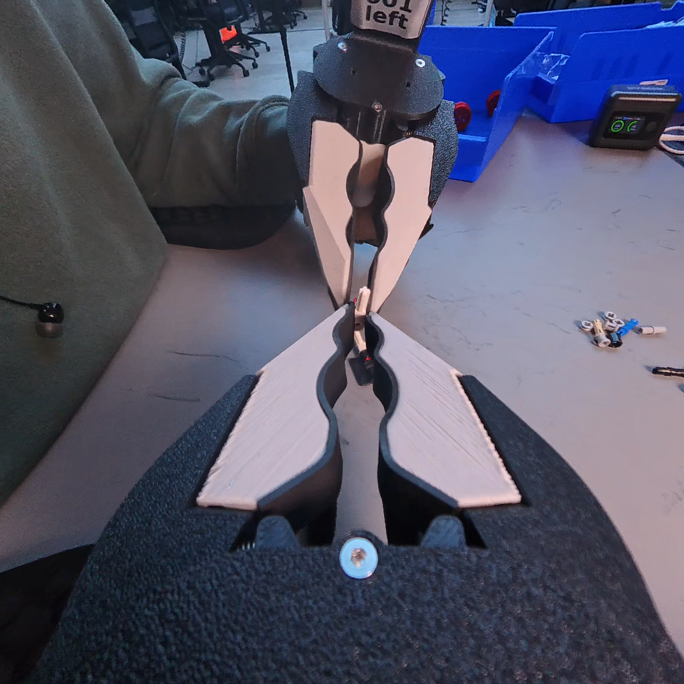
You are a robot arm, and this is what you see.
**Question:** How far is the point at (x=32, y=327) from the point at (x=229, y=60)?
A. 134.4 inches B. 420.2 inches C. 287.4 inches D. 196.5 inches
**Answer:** D.

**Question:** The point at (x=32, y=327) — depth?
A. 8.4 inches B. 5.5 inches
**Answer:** A.

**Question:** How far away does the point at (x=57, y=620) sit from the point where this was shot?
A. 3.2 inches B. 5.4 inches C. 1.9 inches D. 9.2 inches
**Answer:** B.

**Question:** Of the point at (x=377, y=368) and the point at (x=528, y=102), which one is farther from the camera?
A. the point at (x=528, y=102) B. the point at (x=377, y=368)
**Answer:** A.

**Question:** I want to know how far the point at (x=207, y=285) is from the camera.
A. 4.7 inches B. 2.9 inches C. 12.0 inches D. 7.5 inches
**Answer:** C.

